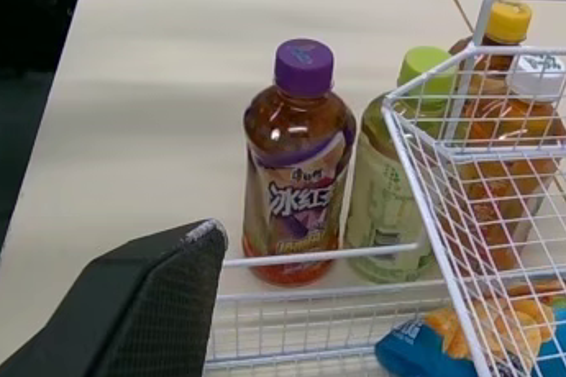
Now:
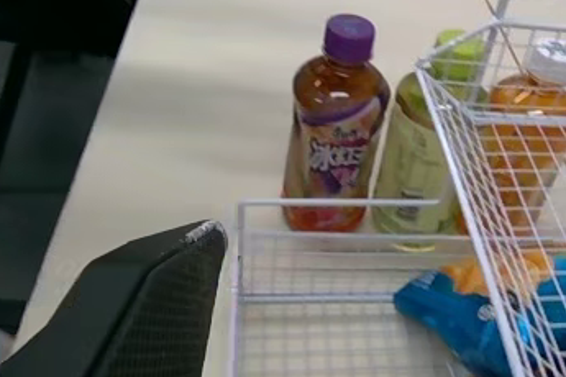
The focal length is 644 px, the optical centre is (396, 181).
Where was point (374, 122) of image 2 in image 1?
[340, 158]
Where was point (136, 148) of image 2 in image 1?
[75, 195]
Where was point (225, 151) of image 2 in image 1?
[176, 190]
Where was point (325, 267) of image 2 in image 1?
[296, 320]
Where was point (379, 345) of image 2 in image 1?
out of view
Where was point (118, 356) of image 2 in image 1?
on the gripper
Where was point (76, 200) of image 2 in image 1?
[7, 265]
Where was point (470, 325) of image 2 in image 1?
out of view
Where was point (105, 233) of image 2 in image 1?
[43, 302]
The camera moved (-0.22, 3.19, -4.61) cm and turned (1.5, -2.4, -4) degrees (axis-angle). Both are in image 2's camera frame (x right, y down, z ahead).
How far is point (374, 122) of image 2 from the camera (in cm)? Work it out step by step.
Same point in image 1: (340, 158)
Lens distortion: small
Corrected for the turn = (340, 158) rotated by (-1.5, 2.4, 4) degrees = (368, 172)
Shift in y = 172 − 122 = 50 px
Pixels from centre = 172 − 181 = -9 px
Depth = (focal length × move down − pixels from centre × move ahead) ÷ shift = (644 × 3.19 − (-9) × (-4.61)) ÷ 50 = (2054.36 − 41.49) ÷ 50 = 2012.87 ÷ 50 = 40.3 cm
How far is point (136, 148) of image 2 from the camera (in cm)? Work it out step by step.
Same point in image 1: (75, 195)
Lens distortion: small
Corrected for the turn = (75, 195) rotated by (-1.5, 2.4, 4) degrees = (107, 190)
Shift in y = 190 − 148 = 42 px
Pixels from centre = 190 − 181 = 9 px
Depth = (focal length × move down − pixels from centre × move ahead) ÷ shift = (644 × 3.19 − 9 × (-4.61)) ÷ 42 = (2054.36 − (-41.49)) ÷ 42 = 2095.85 ÷ 42 = 49.9 cm
